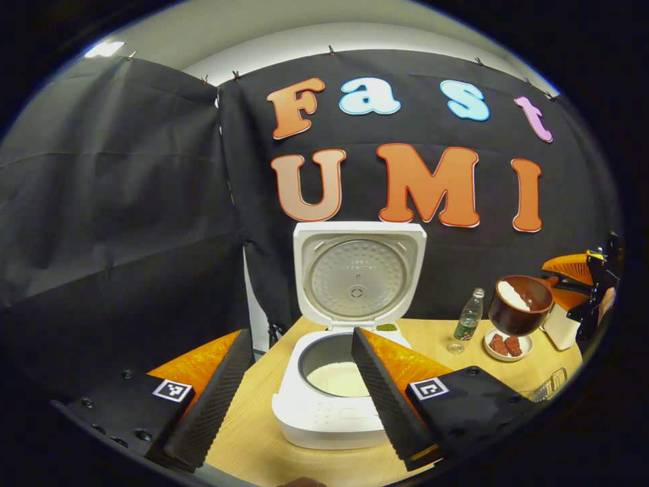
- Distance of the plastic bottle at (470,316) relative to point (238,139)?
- 118.6 centimeters
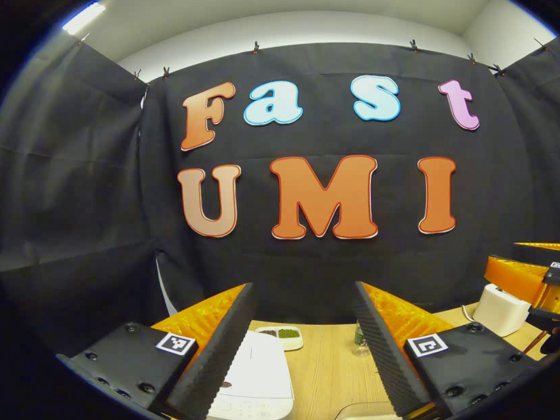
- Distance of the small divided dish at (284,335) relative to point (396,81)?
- 109.3 centimeters
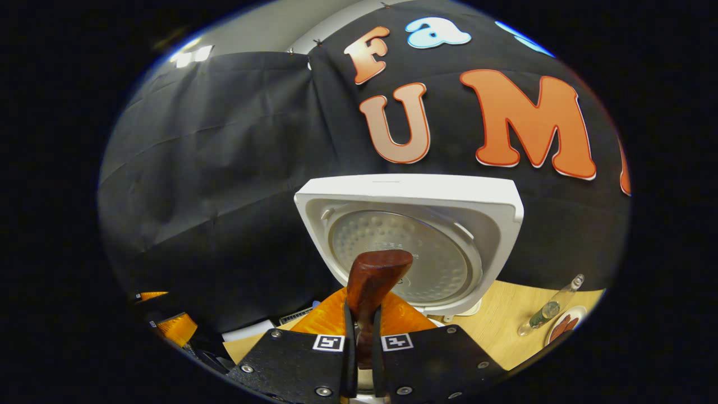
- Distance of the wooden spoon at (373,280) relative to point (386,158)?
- 56.4 centimeters
